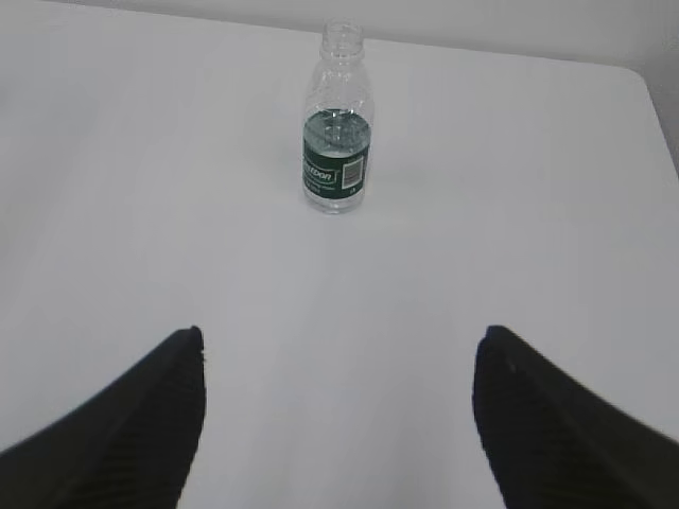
Question: what depth is point (622, 109) at
Report lengths in centimeters.
Answer: 61.4 cm

Question: Guess how far point (631, 362) is from the lens. Report lengths in centimeters.
Answer: 41.3 cm

Question: Need depth of point (63, 250) from the camera. Report lengths in centimeters.
Answer: 44.6 cm

Question: What distance separates point (518, 97) from the camera (centimeters)?
Answer: 61.9 cm

Question: Please tell me the depth of point (143, 53) as seen from the camera. Report lengths in centimeters.
Answer: 62.6 cm

